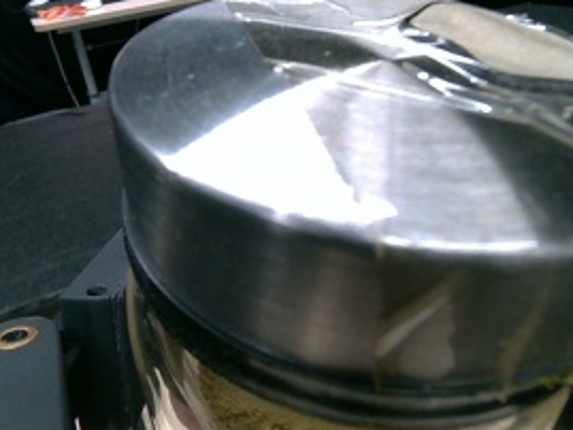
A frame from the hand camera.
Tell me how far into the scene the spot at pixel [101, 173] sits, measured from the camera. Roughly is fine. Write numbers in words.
Twenty-two centimetres
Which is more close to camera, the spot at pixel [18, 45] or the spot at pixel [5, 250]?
The spot at pixel [5, 250]
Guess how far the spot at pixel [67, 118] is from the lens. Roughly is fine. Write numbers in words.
Twenty-nine centimetres
